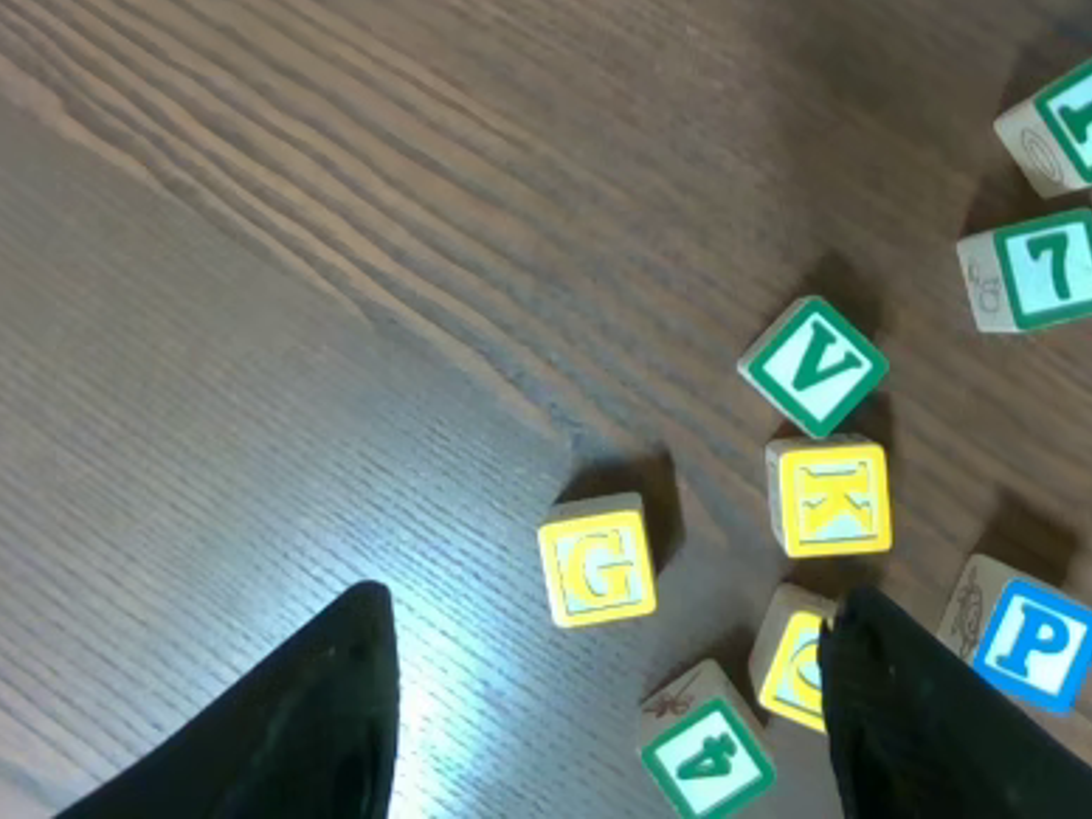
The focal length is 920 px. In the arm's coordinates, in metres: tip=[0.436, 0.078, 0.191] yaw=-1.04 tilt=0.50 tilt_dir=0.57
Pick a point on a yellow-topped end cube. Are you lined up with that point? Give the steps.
Yellow-topped end cube: at (592, 533)
Going straight down, the gripper lands at: (610, 449)
Gap right in the picture ≈ -0.005 m
Gap up in the picture ≈ -0.021 m
Picture right, in the arm's axes = (cos(yaw), sin(yaw)) = (cos(-1.04), sin(-1.04)) = (0.506, -0.862)
Picture up, in the arm's axes = (-sin(yaw), cos(yaw)) = (0.862, 0.506)
Move = gap right × picture right + gap up × picture up = -0.005 × (0.506, -0.862) + (-0.021) × (0.862, 0.506) = (-0.021, -0.006) m
Goal = tip + move = (0.436, 0.078) + (-0.021, -0.006) = (0.415, 0.072) m
Length of the move = √((-0.021)² + (-0.006)²) = 0.022 m
Lined up (within 0.02 m)? 0.022 ≥ 0.02, so no
